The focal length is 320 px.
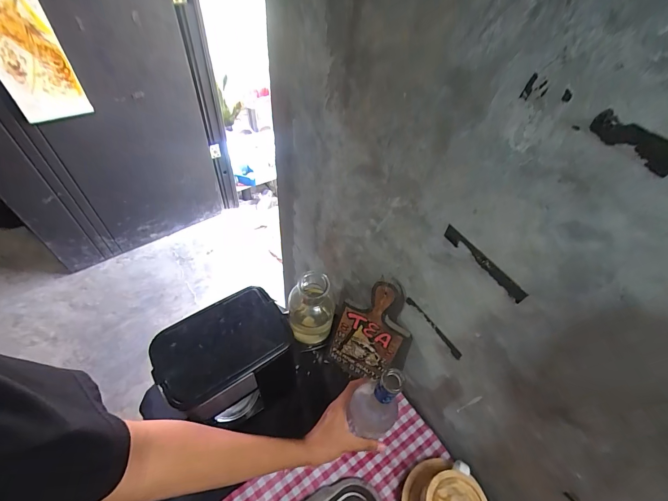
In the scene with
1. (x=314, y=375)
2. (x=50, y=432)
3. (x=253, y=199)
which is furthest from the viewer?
(x=253, y=199)

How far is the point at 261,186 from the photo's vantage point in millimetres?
2642

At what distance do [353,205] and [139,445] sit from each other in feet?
1.49

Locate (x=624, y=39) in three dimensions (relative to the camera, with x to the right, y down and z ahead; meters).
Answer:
(0.198, -0.144, 0.216)

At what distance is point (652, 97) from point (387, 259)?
0.39 meters

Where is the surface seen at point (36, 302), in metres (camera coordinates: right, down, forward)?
(-1.432, 0.250, 1.526)

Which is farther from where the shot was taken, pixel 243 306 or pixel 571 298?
pixel 243 306

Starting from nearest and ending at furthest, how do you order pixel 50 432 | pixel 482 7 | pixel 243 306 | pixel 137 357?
pixel 50 432
pixel 482 7
pixel 243 306
pixel 137 357

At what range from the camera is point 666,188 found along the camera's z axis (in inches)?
8.88

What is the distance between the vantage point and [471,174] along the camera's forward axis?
0.36m

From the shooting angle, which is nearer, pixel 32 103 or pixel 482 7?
pixel 482 7

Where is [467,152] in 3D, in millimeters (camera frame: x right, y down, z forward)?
(148, -108, 351)

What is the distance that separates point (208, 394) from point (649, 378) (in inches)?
19.55

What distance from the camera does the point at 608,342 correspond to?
303mm

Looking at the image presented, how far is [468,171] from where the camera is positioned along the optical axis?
35.9cm

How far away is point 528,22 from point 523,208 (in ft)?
0.52

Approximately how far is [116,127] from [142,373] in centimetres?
104.7

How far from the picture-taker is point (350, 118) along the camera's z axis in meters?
0.53

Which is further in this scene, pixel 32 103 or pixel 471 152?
pixel 32 103

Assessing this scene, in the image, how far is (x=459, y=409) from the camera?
0.57 metres

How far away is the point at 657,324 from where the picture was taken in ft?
0.87

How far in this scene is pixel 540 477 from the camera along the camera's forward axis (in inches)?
18.14

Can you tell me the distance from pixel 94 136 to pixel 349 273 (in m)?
1.20
